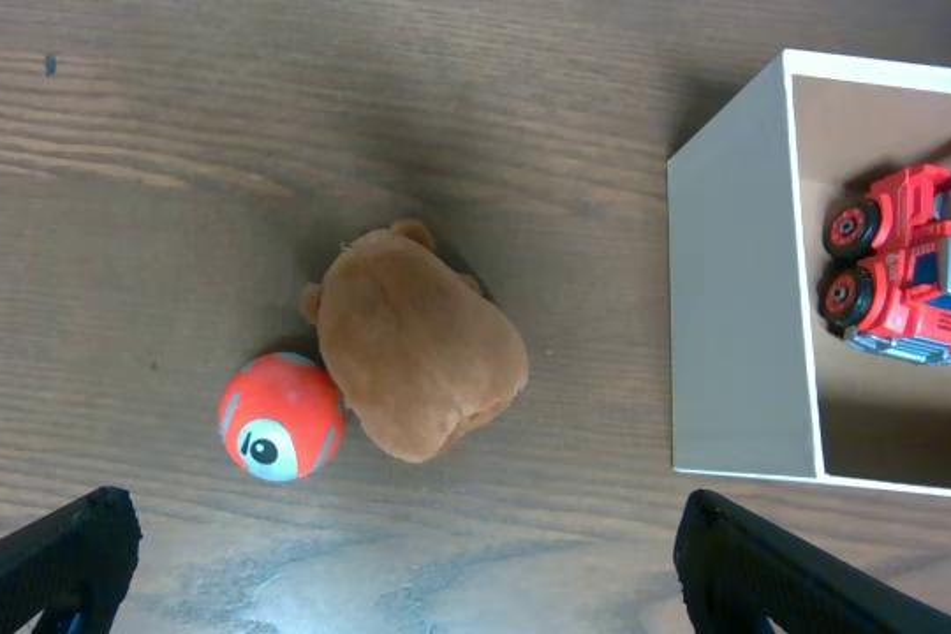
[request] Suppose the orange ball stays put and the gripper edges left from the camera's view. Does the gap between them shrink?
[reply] Yes.
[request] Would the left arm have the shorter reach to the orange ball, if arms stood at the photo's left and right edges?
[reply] Yes.
